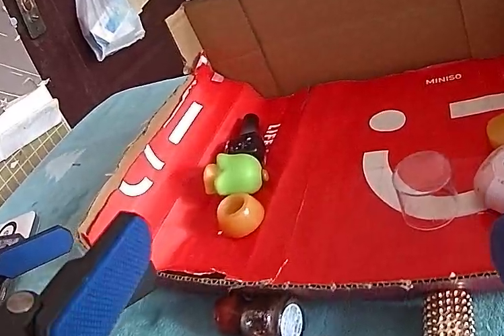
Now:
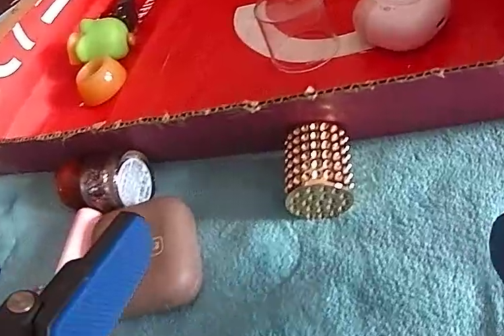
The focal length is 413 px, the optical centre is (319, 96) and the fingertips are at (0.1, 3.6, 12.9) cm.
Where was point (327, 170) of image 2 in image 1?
[458, 329]
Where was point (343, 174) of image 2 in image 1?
[469, 330]
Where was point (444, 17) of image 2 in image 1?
out of view
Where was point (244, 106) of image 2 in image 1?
[401, 285]
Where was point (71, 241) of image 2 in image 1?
out of view
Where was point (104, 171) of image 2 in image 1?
[267, 314]
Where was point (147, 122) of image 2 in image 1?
[315, 288]
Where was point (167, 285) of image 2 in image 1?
out of view
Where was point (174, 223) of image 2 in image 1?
out of view
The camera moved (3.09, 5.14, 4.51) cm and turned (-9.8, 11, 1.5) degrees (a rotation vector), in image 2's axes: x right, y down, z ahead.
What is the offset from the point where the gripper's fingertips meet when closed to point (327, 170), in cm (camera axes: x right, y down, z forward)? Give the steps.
Match in image 1: (458, 329)
Lens distortion: too large to triangulate
Estimated depth ≈ 14.4 cm
Right of the camera = (x - centre x) × depth / focal length = (327 - 319) × 14.4 / 413 = 0.3 cm
Down from the camera = (y - centre y) × depth / focal length = (170 - 96) × 14.4 / 413 = 2.6 cm
From the fingertips = (right, down, depth) - fingertips = (0.3, 2.6, 14.4) - (0.1, 3.6, 12.9) = (0.2, -1.0, 1.5) cm
Between the fingers? no
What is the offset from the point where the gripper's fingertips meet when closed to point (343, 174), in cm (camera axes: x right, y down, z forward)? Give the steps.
Match in image 1: (469, 330)
Lens distortion: too large to triangulate
Estimated depth ≈ 14.5 cm
Right of the camera = (x - centre x) × depth / focal length = (343 - 319) × 14.5 / 413 = 0.8 cm
Down from the camera = (y - centre y) × depth / focal length = (174 - 96) × 14.5 / 413 = 2.7 cm
From the fingertips = (right, down, depth) - fingertips = (0.8, 2.7, 14.5) - (0.1, 3.6, 12.9) = (0.7, -0.9, 1.6) cm
Between the fingers? no
